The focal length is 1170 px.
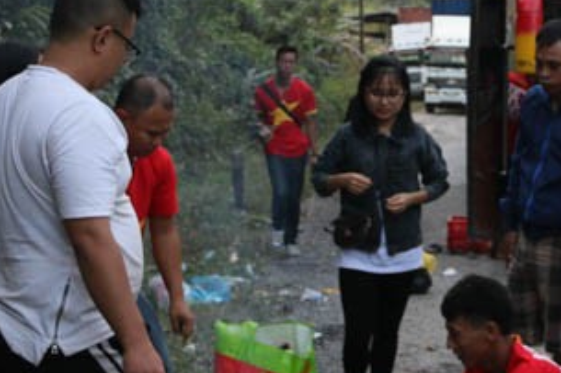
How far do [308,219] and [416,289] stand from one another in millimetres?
4808

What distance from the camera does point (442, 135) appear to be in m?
27.4

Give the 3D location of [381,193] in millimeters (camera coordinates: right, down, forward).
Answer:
(473, 34, 5429)

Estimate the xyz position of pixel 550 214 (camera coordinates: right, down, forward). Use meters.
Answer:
(1.16, 0.12, 4.93)

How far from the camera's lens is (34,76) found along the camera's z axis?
9.74 ft

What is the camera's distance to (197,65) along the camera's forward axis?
16.2m

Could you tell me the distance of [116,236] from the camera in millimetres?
3289

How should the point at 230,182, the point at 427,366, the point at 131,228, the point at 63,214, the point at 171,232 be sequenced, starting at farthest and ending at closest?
the point at 230,182, the point at 427,366, the point at 171,232, the point at 131,228, the point at 63,214

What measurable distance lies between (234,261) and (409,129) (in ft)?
14.8

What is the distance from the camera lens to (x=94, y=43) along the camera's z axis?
120 inches

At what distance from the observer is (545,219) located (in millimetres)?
4947

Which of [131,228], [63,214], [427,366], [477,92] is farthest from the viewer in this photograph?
[477,92]

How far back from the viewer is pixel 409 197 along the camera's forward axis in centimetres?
537

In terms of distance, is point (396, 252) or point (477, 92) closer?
point (396, 252)

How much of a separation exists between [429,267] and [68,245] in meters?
6.82

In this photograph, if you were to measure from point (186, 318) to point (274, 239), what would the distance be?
21.1 feet

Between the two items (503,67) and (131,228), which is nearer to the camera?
(131,228)

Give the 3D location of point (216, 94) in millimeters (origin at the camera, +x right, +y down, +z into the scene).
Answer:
(-923, -1335, 17127)

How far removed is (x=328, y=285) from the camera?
30.5 ft

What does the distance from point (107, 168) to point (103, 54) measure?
37 centimetres

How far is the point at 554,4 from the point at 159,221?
17.3ft

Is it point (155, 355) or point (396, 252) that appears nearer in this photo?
point (155, 355)

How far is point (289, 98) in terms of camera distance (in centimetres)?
1103
